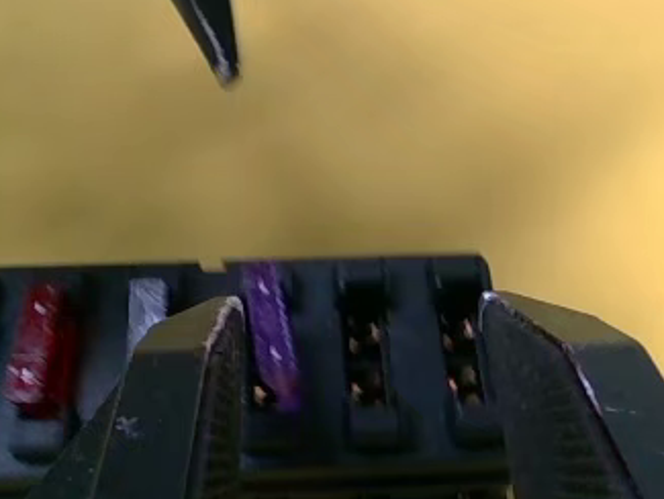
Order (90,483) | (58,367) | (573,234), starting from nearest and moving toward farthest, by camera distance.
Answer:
(90,483), (58,367), (573,234)

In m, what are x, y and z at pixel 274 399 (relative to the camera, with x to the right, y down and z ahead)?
(-0.009, 0.022, 0.118)

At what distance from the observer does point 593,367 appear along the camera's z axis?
0.242ft

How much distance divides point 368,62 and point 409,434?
0.099 m

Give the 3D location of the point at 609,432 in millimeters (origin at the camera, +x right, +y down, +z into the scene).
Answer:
(23, 15, 67)

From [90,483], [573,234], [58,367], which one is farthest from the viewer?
[573,234]

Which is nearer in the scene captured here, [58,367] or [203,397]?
[203,397]

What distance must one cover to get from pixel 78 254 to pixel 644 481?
12.3 centimetres

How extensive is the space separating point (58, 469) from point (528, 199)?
0.414ft

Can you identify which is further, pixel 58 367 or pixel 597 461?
pixel 58 367

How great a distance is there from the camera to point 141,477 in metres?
0.063

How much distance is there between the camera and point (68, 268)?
5.12 inches

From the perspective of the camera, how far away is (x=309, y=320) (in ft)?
0.415

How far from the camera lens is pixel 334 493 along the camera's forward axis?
0.120 metres

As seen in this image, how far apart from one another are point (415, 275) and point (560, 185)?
5.7cm

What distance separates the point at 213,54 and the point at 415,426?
67 mm

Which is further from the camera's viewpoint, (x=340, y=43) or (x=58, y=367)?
(x=340, y=43)

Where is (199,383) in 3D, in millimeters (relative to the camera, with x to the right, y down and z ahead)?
(-12, 12, 72)

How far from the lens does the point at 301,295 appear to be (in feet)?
0.421

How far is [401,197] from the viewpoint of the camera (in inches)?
6.68

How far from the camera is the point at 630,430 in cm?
6.8

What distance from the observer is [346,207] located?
16.8cm
